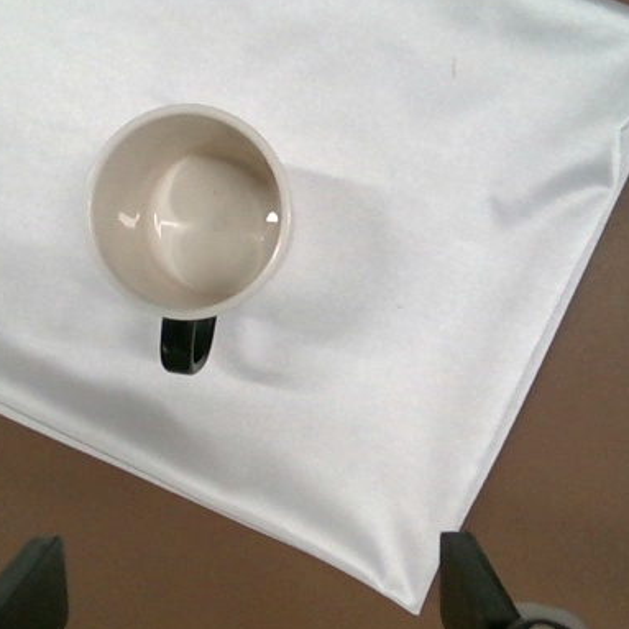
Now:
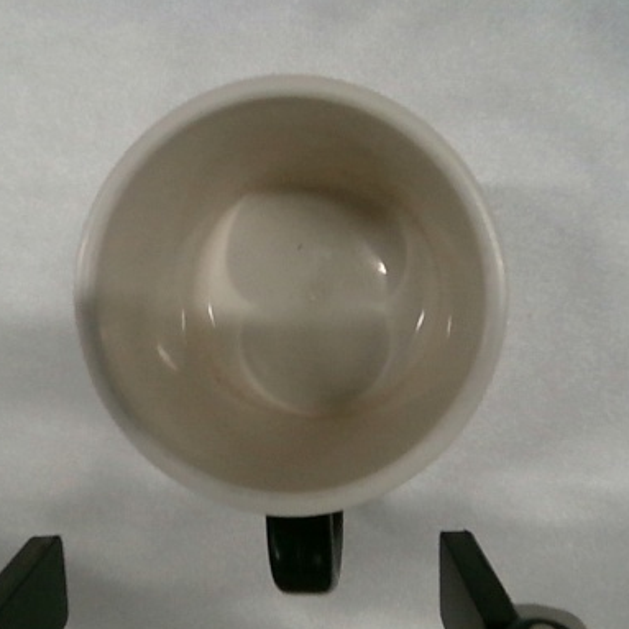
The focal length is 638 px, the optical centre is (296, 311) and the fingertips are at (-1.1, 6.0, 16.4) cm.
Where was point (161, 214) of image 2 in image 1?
[135, 159]
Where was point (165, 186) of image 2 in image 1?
[139, 145]
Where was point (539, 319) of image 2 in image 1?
[346, 260]
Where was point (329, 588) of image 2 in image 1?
[191, 371]
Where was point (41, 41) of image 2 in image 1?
[77, 33]
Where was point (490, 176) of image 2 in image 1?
[334, 171]
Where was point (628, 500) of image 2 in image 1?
[378, 373]
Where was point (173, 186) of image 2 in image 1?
[143, 145]
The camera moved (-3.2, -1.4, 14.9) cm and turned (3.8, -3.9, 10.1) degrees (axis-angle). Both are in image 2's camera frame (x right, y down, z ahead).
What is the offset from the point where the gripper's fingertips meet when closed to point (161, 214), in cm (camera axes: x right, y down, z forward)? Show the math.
Match in image 1: (135, 159)
Lens distortion: small
Without the rotation = (135, 159) rotated by (-3.8, 3.9, -10.1) degrees = (162, 231)
Parallax in y = 231 − 214 = 17 px
Pixels from centre = 231 − 311 = -80 px
Depth = (focal length × move down − pixels from centre × move ahead) ÷ parallax = (638 × (-1.4) − (-80) × 14.9) ÷ 17 = (-893.2 − (-1192)) ÷ 17 = 298.8 ÷ 17 = 17.6 cm
Right of the camera = (x − centre x) × depth ÷ focal length = (161 − 296) × 17.6 ÷ 638 = -3.7 cm
Down from the camera = (y − centre y) × depth ÷ focal length = (214 − 311) × 17.6 ÷ 638 = -2.7 cm
From the fingertips = (right, down, depth) − fingertips = (-3.7, -2.7, 17.6) − (-1.1, 6.0, 16.4) = (-2.6, -8.7, 1.2) cm
Is that point where the fingertips would close? no
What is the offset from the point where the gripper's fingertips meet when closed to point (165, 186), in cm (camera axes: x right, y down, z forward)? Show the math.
Match in image 1: (139, 145)
Lens distortion: small
Without the rotation = (139, 145) rotated by (-3.8, 3.9, -10.1) degrees = (164, 217)
Parallax in y = 217 − 186 = 31 px
Pixels from centre = 217 − 311 = -94 px
Depth = (focal length × move down − pixels from centre × move ahead) ÷ parallax = (638 × (-1.4) − (-94) × 14.9) ÷ 31 = (-893.2 − (-1400.6)) ÷ 31 = 507.4 ÷ 31 = 16.4 cm
Right of the camera = (x − centre x) × depth ÷ focal length = (165 − 296) × 16.4 ÷ 638 = -3.4 cm
Down from the camera = (y − centre y) × depth ÷ focal length = (186 − 311) × 16.4 ÷ 638 = -3.2 cm
From the fingertips = (right, down, depth) − fingertips = (-3.4, -3.2, 16.4) − (-1.1, 6.0, 16.4) = (-2.3, -9.2, 0.0) cm
Is that point where the fingertips would close? no
